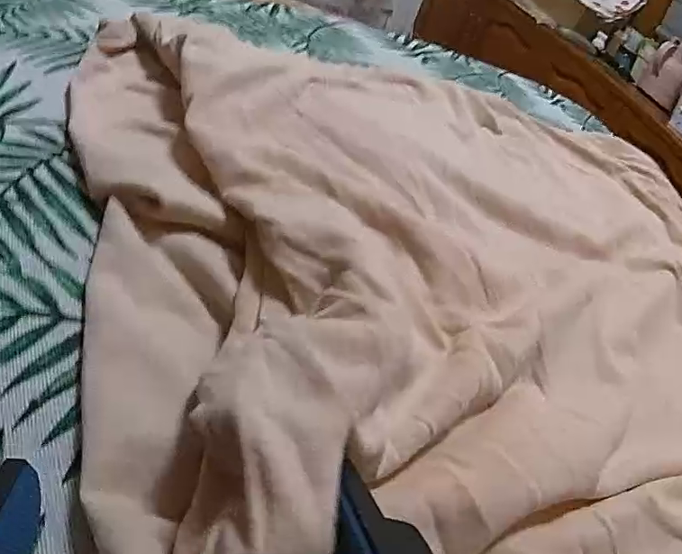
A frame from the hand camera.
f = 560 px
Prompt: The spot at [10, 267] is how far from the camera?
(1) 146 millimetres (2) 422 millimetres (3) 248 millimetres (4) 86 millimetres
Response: (1)

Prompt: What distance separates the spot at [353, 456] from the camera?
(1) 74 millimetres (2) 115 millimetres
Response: (2)

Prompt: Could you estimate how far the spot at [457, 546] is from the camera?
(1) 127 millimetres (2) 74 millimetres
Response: (1)

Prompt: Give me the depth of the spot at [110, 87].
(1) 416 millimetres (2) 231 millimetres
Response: (2)

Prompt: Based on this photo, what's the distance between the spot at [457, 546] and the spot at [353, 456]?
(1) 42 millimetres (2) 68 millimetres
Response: (1)

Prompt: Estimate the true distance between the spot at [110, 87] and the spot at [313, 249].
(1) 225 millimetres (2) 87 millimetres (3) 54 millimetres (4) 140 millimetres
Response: (4)

